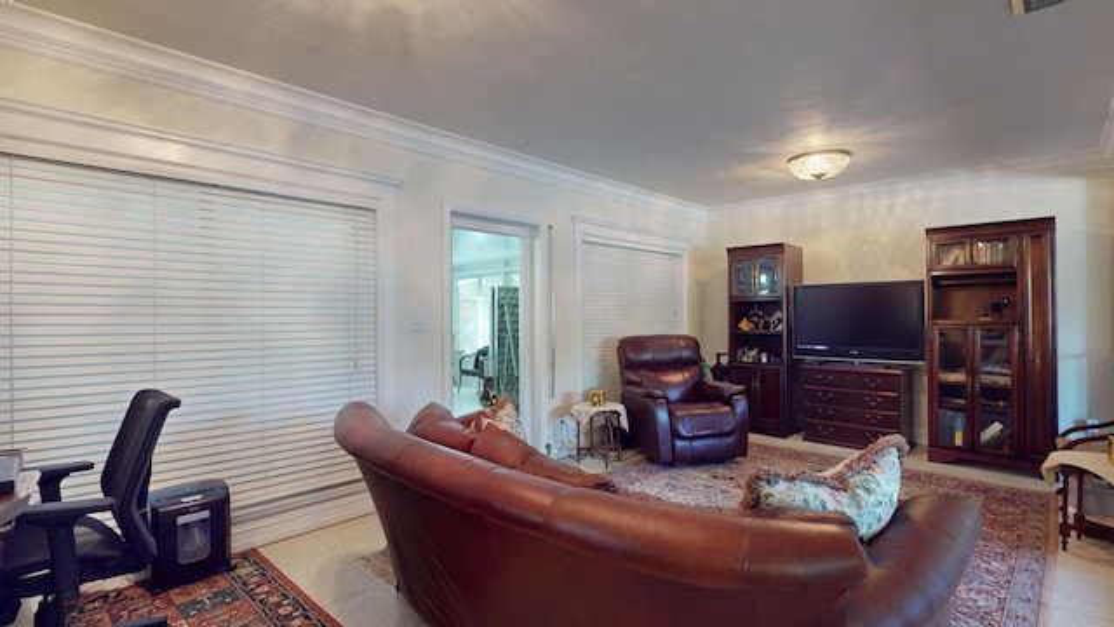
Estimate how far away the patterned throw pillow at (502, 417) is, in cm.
279.1
